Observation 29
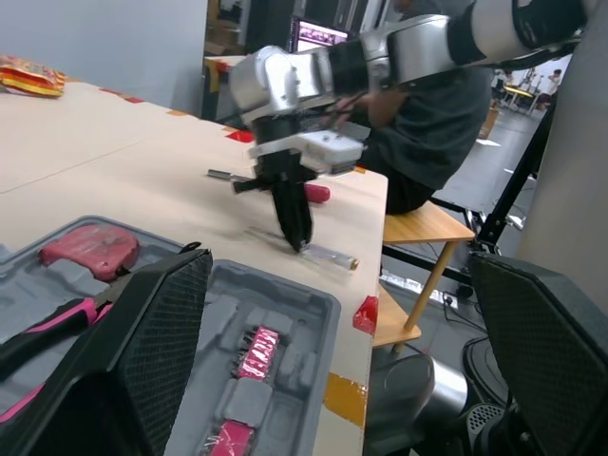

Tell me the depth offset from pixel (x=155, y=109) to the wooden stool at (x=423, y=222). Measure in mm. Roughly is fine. 343 mm.
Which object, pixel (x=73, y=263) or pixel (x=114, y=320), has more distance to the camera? Pixel (x=73, y=263).
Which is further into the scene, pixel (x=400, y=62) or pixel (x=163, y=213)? Pixel (x=163, y=213).
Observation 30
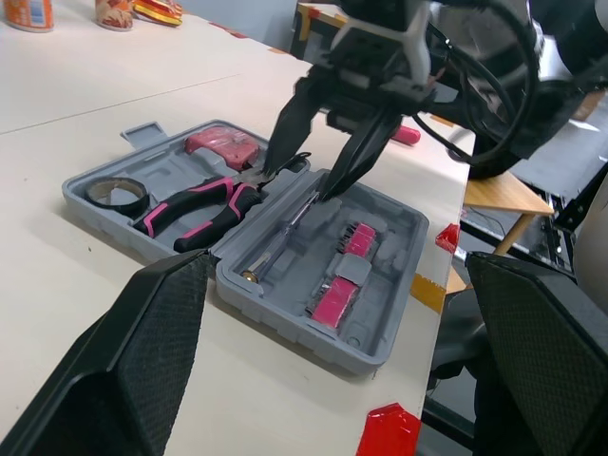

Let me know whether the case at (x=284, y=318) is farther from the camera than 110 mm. Yes.
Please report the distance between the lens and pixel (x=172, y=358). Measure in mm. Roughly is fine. 74 mm.
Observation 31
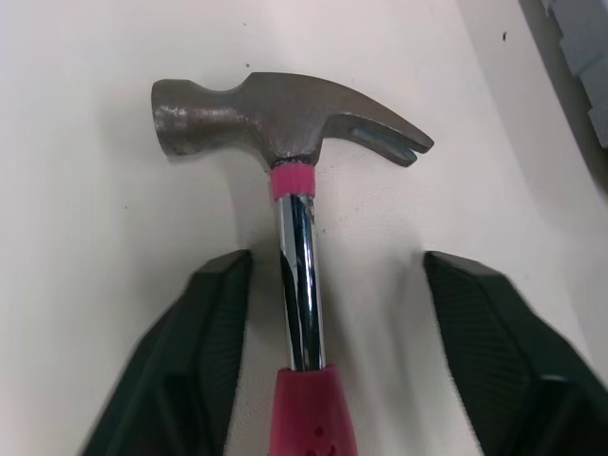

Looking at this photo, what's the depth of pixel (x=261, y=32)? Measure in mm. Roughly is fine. 114 mm.
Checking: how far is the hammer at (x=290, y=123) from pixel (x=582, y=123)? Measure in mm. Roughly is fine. 99 mm.
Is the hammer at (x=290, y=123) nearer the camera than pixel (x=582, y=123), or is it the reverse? The hammer at (x=290, y=123).
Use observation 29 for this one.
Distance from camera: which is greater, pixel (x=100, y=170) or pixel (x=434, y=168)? Pixel (x=434, y=168).
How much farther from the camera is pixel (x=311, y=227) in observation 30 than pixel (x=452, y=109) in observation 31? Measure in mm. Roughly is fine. 192 mm.
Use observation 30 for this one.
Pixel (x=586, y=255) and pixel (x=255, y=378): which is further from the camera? Pixel (x=586, y=255).
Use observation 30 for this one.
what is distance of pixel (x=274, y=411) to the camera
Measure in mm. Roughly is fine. 194 mm.
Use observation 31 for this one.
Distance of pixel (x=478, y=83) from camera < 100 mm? No.
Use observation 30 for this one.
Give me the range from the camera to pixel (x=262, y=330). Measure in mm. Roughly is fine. 230 mm.
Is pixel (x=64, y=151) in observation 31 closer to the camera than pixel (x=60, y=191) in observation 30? Yes.
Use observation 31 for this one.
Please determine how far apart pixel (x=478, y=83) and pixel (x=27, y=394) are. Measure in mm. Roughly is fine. 154 mm.
